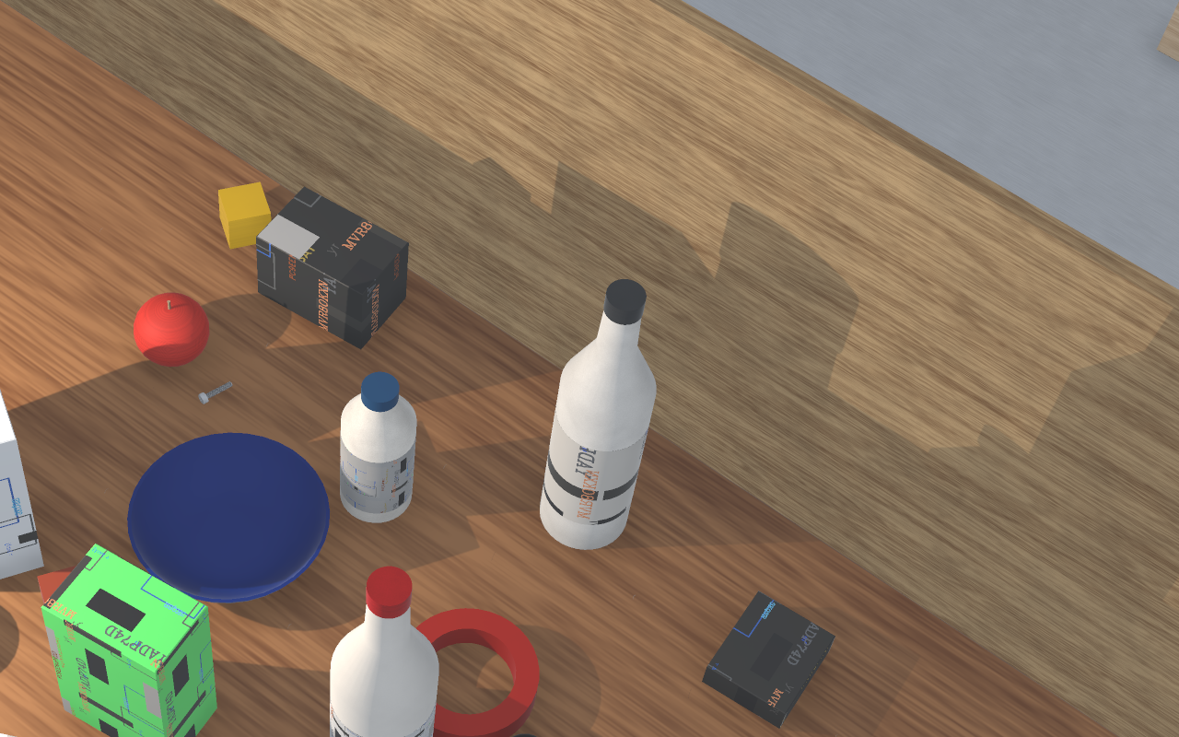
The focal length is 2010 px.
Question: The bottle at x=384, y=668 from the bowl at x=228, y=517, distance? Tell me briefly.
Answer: Looks like 0.36 m.

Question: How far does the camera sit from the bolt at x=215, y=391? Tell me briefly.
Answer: About 1.75 m from the camera.

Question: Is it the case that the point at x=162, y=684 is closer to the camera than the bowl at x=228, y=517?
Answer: Yes

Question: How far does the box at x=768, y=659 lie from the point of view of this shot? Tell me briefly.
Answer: I'd estimate 1.63 m.

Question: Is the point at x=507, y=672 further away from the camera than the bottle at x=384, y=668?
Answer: Yes

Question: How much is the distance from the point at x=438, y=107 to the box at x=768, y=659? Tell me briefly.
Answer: Best guess: 0.75 m.

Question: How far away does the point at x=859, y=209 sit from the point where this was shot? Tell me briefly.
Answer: Estimated at 1.80 m.

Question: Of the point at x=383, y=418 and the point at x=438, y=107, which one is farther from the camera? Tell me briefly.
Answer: The point at x=438, y=107 is further away.

